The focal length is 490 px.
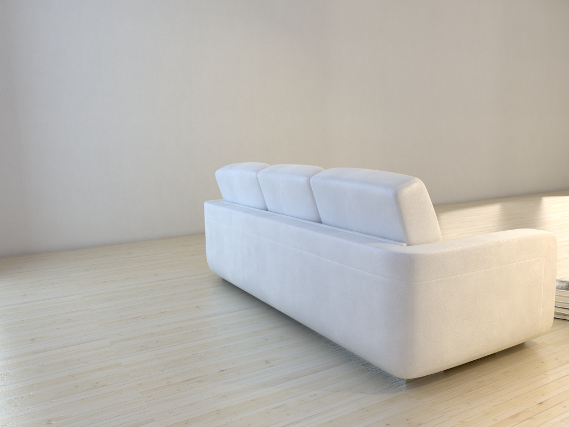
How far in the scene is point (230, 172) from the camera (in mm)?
3241

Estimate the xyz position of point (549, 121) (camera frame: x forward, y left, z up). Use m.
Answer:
(8.41, -4.52, 1.57)

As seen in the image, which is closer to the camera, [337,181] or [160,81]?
[337,181]

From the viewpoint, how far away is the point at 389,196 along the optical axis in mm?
1947

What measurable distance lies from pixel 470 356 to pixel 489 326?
0.49ft

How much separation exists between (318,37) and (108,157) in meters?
2.86

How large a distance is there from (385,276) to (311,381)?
1.82 feet

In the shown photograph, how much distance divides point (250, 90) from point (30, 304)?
11.0 feet

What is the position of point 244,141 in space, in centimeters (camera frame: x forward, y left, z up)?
(559, 45, 82)

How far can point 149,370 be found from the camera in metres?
2.18

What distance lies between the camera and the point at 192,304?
3064 millimetres

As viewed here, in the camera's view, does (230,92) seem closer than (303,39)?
Yes

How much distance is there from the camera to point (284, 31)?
18.7ft

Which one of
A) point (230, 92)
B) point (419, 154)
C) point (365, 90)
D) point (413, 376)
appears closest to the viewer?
point (413, 376)

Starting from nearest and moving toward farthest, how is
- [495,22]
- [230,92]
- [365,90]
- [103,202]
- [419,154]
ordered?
[103,202], [230,92], [365,90], [419,154], [495,22]

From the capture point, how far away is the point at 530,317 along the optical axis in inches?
86.1

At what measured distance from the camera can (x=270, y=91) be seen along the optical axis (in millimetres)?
5685

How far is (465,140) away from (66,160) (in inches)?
219

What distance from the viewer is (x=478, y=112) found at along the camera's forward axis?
7497 mm

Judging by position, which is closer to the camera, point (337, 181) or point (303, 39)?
point (337, 181)

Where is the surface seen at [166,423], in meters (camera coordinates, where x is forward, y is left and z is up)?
(1.77, 0.42, -0.75)

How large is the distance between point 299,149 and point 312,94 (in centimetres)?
68

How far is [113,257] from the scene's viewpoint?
438cm
